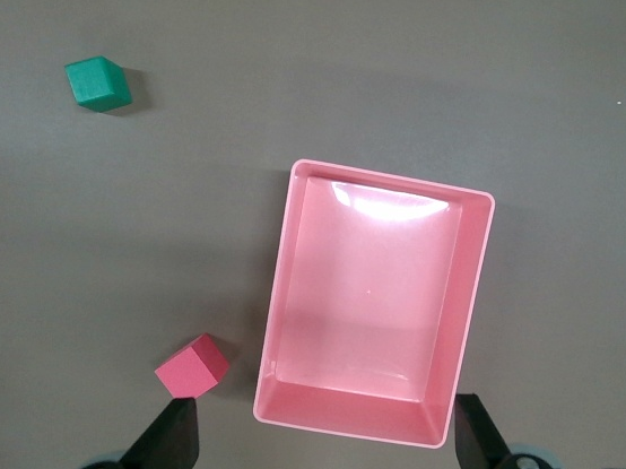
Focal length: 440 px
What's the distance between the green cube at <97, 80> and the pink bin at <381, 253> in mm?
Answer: About 422 mm.
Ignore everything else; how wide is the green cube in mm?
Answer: Maybe 66 mm.
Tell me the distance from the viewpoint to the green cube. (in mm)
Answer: I'd say 536 mm.
